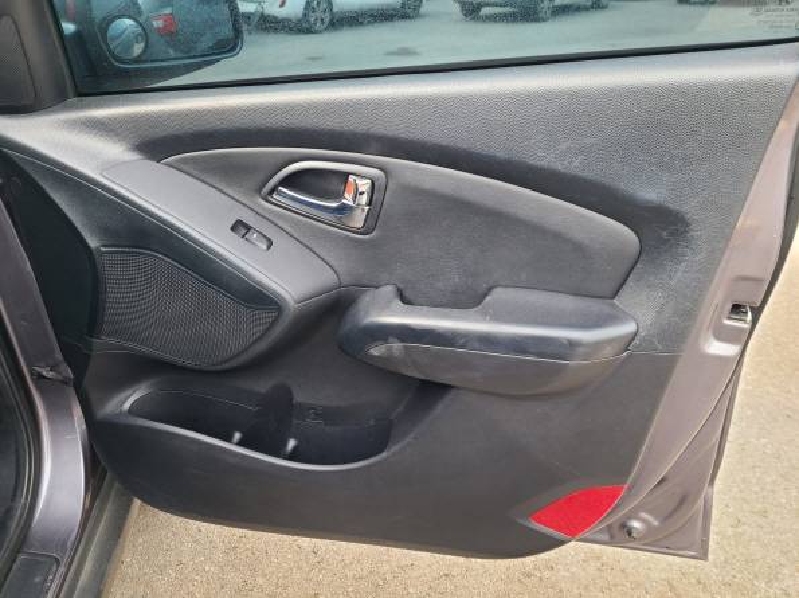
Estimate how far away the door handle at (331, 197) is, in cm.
74.0
